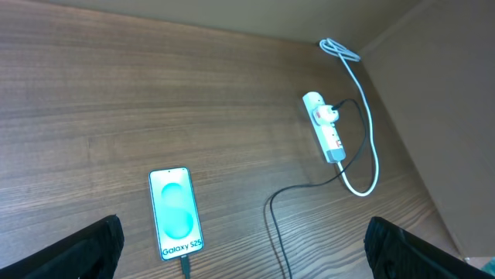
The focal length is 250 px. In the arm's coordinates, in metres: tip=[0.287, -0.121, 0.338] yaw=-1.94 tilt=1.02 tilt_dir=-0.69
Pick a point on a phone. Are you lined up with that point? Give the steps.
Phone: at (179, 235)
Spot straight below the gripper: (138, 260)
Gap right in the image ≈ 0.055 m
Gap up in the image ≈ 0.040 m
Image right, in the arm's axes = (cos(yaw), sin(yaw)) = (cos(-1.94), sin(-1.94)) = (-0.361, -0.933)
Image up, in the arm's axes = (-sin(yaw), cos(yaw)) = (0.933, -0.361)
Move = gap right * image right + gap up * image up = 0.055 * (-0.361, -0.933) + 0.040 * (0.933, -0.361) = (0.017, -0.066) m
Goal = tip + move = (0.287, -0.121) + (0.017, -0.066) = (0.304, -0.187) m
Length of the move = sqrt(0.017^2 + (-0.066)^2) = 0.068 m
Lined up (within 0.02 m)? 0.068 >= 0.02, so no
